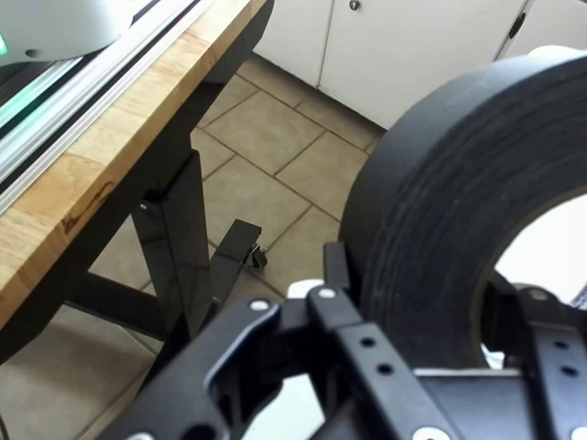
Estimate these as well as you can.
**What depth would a depth sensor at the camera report for the surface at x=394, y=263?**
13.0 centimetres

**Which is nearer to us in this shot, the surface at x=46, y=345 or the surface at x=117, y=173?**
the surface at x=117, y=173

**i need the depth for the surface at x=277, y=154**
148.8 centimetres

**What distance is the surface at x=83, y=128 from the camera at?**
38.8 centimetres

**From where this photo was taken, how far away is the surface at x=511, y=49?**
112.5 centimetres

**Depth reading at the surface at x=568, y=20?**
100.5 centimetres

**What is the distance between the surface at x=511, y=49 and the surface at x=117, y=173, measured point to point?**
109.3 centimetres

